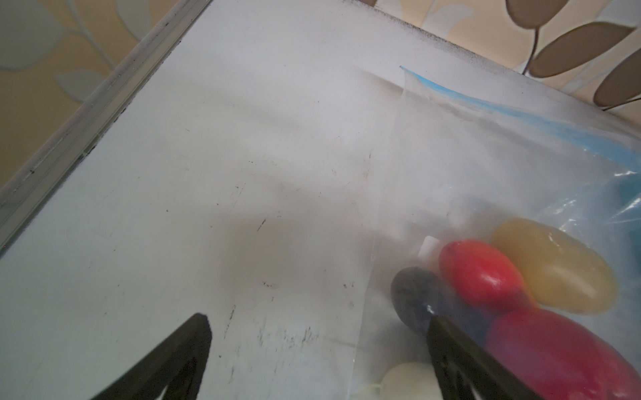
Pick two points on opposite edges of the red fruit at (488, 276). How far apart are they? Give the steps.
Physical size ≈ 4.3 cm
Edge pixels: (462, 299), (509, 259)
Apparent size = √((509 − 462)² + (299 − 259)²) = 62 px
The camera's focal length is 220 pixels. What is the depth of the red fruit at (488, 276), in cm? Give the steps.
Depth = focal length × physical size ÷ apparent size = 220 × 4.3 ÷ 62 = 15.3 cm
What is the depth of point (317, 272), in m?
0.180
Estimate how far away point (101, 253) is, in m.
0.156
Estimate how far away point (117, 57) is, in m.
0.252
